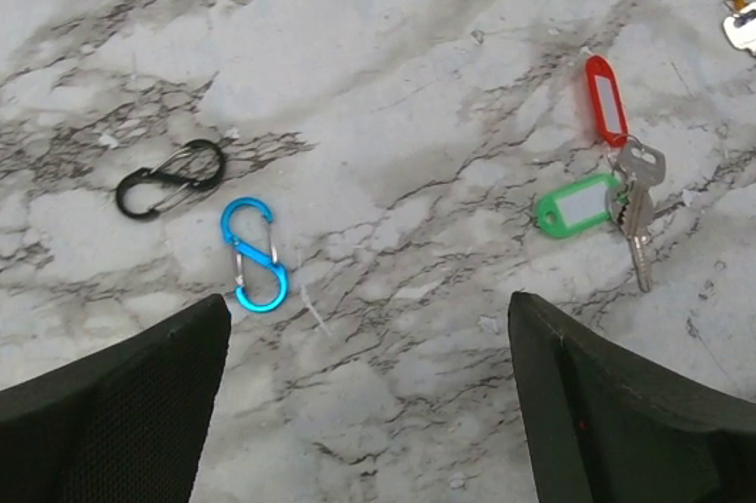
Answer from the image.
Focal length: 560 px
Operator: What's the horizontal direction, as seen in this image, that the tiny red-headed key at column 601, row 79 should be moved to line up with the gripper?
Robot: left
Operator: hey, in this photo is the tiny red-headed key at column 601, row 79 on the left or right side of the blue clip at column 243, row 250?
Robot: right
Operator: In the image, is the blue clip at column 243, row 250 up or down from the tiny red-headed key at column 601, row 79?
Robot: down
